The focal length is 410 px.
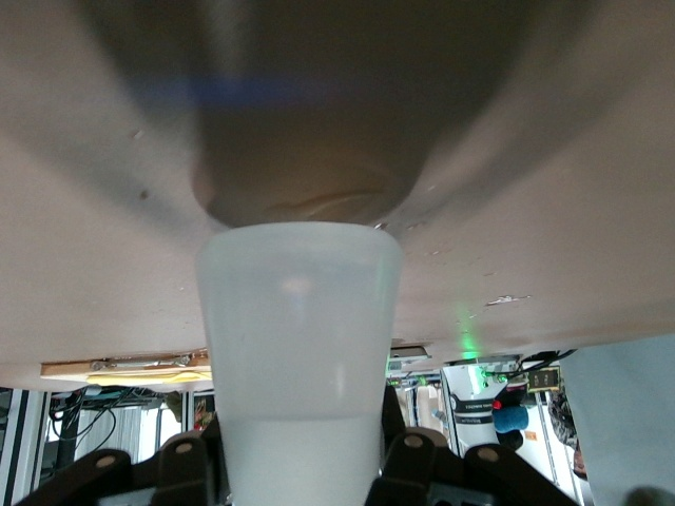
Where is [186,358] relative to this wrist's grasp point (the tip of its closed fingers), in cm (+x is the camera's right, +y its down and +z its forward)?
(-18.7, 7.5, 36.0)

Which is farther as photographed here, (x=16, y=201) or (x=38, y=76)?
(x=16, y=201)

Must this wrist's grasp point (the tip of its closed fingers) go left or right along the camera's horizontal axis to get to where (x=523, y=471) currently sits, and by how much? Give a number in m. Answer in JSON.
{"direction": "right", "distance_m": 0.056}

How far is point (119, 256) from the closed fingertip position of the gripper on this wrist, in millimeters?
104

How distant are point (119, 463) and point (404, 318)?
321 mm

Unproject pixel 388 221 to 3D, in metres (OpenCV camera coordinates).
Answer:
(0.019, -0.013, 0.163)

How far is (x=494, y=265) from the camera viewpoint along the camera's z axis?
0.24 m

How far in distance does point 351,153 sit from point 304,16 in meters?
0.05

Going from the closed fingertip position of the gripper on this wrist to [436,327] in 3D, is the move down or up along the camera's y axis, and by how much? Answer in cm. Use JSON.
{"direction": "down", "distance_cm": 2.6}

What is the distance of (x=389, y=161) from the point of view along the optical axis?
0.396ft

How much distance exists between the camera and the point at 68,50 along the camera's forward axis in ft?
0.24

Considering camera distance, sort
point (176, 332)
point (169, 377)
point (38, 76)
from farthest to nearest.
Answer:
point (169, 377) > point (176, 332) > point (38, 76)

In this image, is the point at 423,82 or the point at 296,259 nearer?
the point at 423,82

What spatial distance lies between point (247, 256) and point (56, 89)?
0.185ft

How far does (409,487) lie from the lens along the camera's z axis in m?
0.09

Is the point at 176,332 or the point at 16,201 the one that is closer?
the point at 16,201

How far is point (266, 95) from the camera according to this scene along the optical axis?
0.09 meters

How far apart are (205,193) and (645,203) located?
6.87 inches

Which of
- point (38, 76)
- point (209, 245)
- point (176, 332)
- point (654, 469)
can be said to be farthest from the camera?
point (654, 469)

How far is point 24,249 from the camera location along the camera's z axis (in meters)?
0.16

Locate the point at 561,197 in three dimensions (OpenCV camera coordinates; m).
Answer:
(0.085, -0.022, 0.155)

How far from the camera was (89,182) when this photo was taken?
4.61 inches

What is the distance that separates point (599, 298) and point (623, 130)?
1.084 feet

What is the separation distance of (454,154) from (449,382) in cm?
126.3

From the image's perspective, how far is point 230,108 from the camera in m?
0.09

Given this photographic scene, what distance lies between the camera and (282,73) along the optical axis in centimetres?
8.4

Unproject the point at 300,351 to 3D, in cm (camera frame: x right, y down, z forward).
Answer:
(-1.1, 2.6, 11.0)
